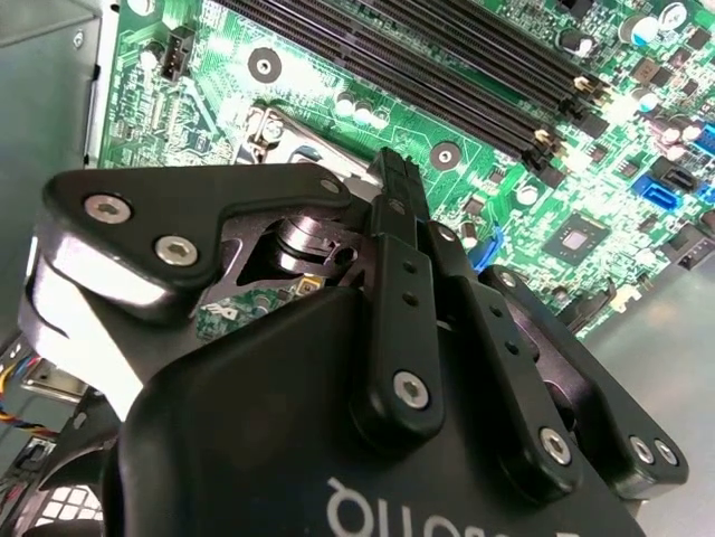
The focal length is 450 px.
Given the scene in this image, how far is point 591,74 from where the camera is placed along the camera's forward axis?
0.15 meters

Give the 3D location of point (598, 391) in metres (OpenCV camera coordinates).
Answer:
(0.057, 0.029, 0.102)

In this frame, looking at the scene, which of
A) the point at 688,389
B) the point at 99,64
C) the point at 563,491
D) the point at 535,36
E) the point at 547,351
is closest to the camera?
the point at 563,491

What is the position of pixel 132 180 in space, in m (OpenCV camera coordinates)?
(-0.042, -0.016, 0.083)

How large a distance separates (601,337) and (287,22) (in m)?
0.21

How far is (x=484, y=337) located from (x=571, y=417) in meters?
0.04

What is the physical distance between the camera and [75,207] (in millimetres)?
71

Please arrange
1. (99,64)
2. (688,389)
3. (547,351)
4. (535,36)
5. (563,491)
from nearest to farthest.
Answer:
1. (563,491)
2. (547,351)
3. (535,36)
4. (99,64)
5. (688,389)

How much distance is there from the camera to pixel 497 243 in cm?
18.0

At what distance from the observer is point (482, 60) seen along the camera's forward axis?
14.8 centimetres

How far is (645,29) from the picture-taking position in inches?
5.36

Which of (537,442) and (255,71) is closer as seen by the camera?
(537,442)

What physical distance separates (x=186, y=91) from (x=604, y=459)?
0.561ft

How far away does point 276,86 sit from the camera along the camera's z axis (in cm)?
16.1

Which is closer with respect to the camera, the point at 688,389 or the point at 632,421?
the point at 632,421

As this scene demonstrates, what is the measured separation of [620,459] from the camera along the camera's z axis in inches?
3.48

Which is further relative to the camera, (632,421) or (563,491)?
(632,421)

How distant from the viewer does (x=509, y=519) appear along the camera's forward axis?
0.07m

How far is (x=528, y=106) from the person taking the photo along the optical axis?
0.16 metres

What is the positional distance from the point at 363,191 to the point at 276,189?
0.04 meters

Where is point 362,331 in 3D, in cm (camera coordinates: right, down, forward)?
(0.1, 1.2, 8.3)

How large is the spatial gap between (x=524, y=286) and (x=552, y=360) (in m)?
0.03

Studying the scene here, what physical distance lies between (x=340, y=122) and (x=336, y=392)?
0.12 m
